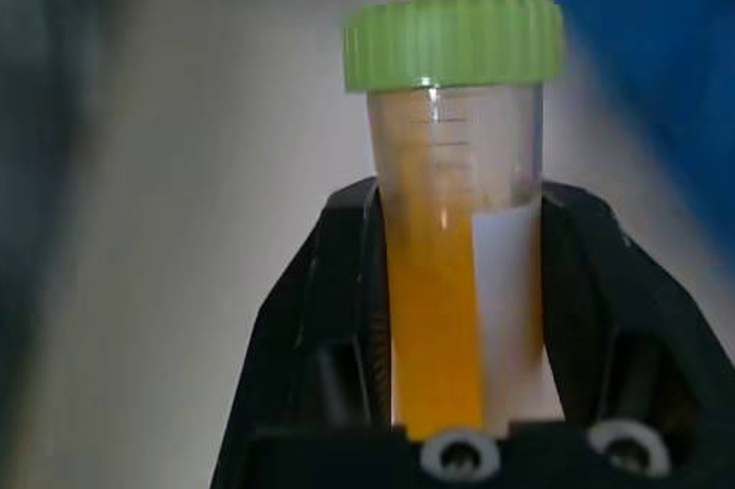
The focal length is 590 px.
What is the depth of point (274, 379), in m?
0.061
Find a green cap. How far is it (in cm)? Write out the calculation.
Position in the image: (454, 39)
Endpoints: (342, 45), (565, 35)
Size in pixels = √((565 - 342)² + (45 - 35)²) = 223 px
Actual size ≈ 3.1 cm
Depth = focal length · actual size / size in pixels = 590 · 3.1 / 223 = 8.2 cm
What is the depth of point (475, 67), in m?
0.076
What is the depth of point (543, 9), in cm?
7.9
